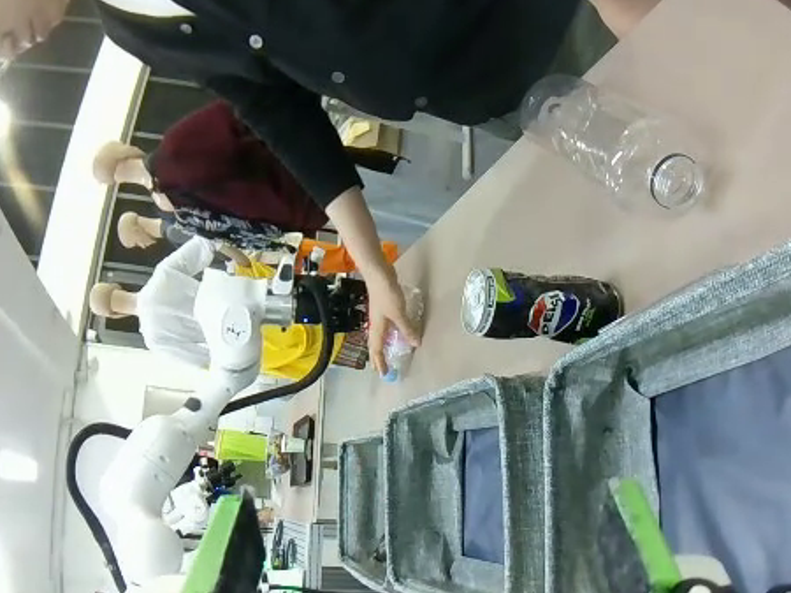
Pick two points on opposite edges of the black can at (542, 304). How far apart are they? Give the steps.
Real span ~ 4.8 cm
Opposite edges: (540, 335), (545, 277)
Apparent span = sqrt((545 - 540)**2 + (335 - 277)**2) = 58 px
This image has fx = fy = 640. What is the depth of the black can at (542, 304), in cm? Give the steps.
Distance from the camera = focal length * real span / apparent span = 640 * 4.8 / 58 = 53.0 cm
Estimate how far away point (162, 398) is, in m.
5.658
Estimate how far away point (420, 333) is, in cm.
101.9
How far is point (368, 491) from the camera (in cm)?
107.8
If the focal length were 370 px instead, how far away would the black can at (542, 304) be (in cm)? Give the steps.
Distance from the camera = focal length * real span / apparent span = 370 * 4.8 / 58 = 30.6 cm
